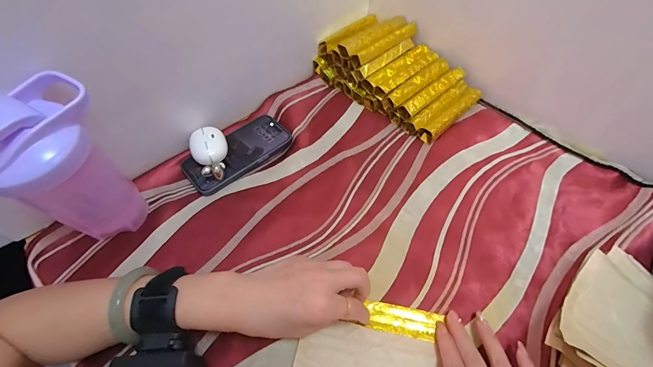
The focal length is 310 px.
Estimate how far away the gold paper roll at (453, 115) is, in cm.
47.6
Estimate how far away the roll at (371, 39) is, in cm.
50.5
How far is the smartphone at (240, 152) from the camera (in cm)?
43.9
